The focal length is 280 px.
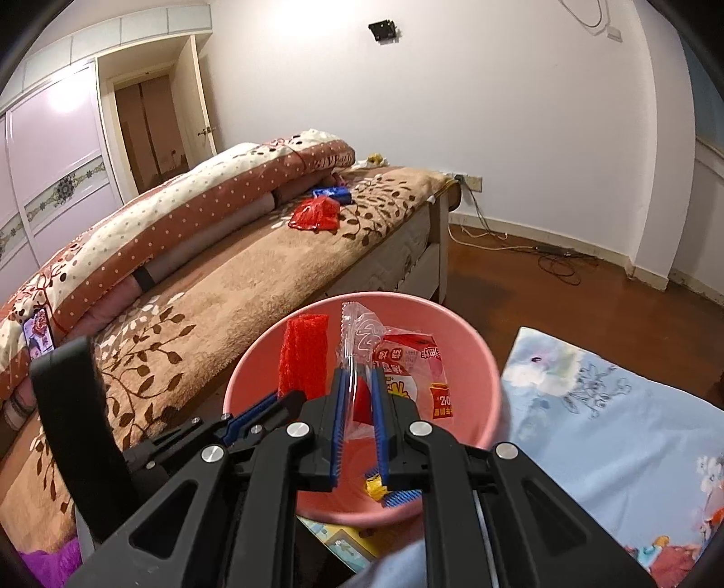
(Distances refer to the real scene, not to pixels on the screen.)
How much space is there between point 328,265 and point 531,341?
30.5 centimetres

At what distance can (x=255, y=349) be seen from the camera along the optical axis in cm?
25.1

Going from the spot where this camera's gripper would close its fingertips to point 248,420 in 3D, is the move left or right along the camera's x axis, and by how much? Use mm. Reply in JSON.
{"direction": "left", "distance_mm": 69}

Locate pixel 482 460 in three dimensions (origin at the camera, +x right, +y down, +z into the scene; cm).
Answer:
(3.6, 4.5, 6.8)

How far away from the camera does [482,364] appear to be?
0.661ft

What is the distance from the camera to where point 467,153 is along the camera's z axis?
129.0 cm

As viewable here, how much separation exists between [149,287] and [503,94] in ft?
5.32

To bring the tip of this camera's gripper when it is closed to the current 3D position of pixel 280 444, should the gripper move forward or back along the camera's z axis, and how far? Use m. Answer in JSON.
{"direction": "back", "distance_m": 0.058}

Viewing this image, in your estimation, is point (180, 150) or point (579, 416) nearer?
point (579, 416)

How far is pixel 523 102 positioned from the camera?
3.050ft

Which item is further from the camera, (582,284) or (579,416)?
(582,284)

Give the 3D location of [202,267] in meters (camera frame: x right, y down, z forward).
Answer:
(-0.272, -0.068, 0.426)

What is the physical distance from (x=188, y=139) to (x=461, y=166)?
9.276ft

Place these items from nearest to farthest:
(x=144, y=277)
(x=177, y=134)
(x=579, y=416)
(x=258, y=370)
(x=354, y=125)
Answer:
1. (x=579, y=416)
2. (x=258, y=370)
3. (x=144, y=277)
4. (x=354, y=125)
5. (x=177, y=134)

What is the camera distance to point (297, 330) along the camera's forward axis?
178mm

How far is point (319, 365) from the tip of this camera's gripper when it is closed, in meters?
0.06

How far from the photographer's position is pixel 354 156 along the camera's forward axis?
735mm

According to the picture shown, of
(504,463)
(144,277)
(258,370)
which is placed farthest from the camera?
(144,277)

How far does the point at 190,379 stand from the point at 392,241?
0.47 m

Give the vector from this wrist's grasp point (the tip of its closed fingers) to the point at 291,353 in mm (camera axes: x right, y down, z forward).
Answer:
(-45, -7, 46)

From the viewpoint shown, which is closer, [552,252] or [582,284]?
[582,284]

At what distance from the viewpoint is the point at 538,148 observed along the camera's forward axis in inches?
40.95

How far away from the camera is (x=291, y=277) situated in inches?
15.36

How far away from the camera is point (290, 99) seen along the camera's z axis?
5.259ft

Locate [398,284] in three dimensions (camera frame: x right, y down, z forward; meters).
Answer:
(0.096, -0.055, 0.681)

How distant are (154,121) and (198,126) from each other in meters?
0.87

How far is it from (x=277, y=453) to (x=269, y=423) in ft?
0.29
